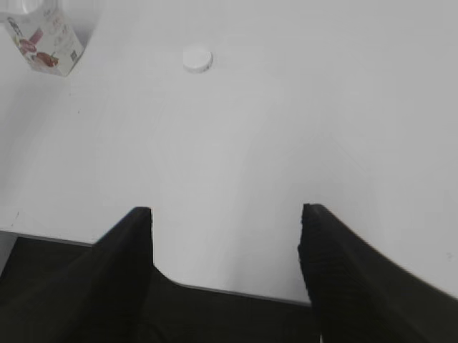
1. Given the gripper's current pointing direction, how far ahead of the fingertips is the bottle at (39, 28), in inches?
The bottle at (39, 28) is 12.8in ahead.
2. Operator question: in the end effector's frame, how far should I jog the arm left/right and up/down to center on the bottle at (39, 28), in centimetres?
You'd move 20.3cm left and 4.3cm up.
